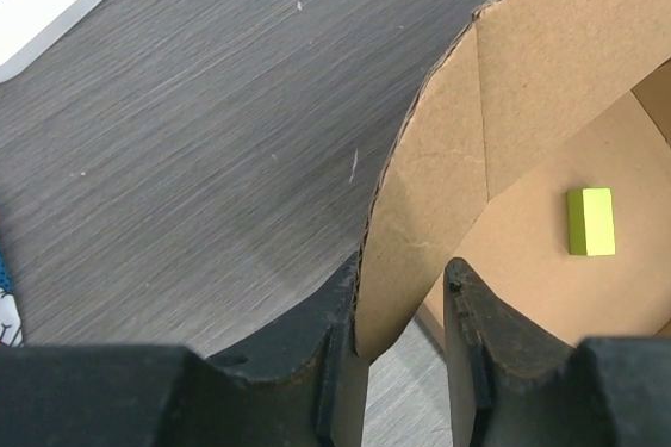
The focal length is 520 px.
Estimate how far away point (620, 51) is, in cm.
13.4
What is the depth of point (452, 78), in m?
0.102
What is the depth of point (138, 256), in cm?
33.4
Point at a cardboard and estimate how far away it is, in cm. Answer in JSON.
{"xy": [553, 111], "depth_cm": 12.9}
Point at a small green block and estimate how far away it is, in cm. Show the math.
Position in the image: (591, 224)
Opposite edges: (589, 188), (592, 255)
Size in pixels = sqrt((592 - 589)^2 + (255 - 188)^2) = 67 px
Actual size ≈ 5.0 cm
Depth = focal length * actual size / size in pixels = 520 * 5.0 / 67 = 38.8 cm
